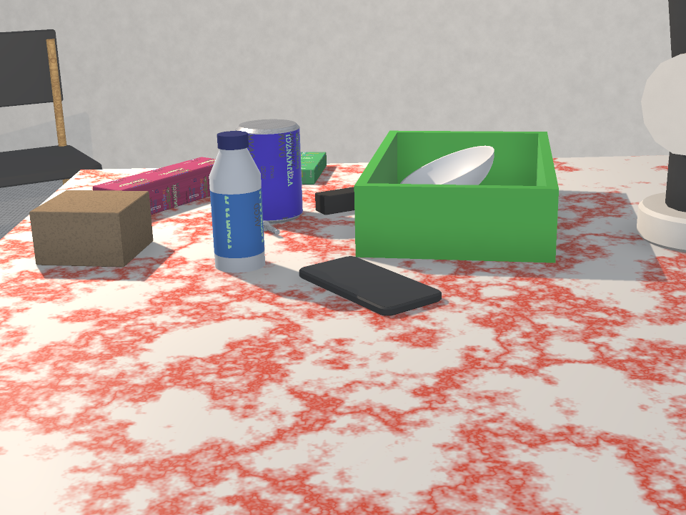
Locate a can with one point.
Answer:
[277, 167]

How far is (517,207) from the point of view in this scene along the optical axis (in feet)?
3.04

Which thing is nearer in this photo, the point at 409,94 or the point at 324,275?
the point at 324,275

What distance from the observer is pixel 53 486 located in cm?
56.5

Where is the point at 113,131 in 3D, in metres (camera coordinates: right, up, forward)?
(-1.132, 0.622, 4.670)

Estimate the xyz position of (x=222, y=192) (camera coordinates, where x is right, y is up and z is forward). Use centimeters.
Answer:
(-11.5, 6.2, 90.9)

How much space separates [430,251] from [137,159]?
391.7 cm

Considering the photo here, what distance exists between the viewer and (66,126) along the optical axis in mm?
4728

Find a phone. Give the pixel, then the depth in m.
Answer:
[370, 285], 0.862 m

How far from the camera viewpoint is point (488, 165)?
108.4 centimetres

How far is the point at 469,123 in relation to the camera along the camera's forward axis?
13.784ft

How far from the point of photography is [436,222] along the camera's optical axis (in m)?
0.94

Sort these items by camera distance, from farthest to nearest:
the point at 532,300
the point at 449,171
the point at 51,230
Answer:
the point at 449,171 > the point at 51,230 > the point at 532,300

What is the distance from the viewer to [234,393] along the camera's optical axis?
0.68m

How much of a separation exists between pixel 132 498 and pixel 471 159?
2.350ft

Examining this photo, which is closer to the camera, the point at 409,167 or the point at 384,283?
the point at 384,283

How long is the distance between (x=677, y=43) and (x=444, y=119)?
3309 millimetres

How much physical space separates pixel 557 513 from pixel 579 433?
96 mm

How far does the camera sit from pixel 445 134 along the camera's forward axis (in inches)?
47.48
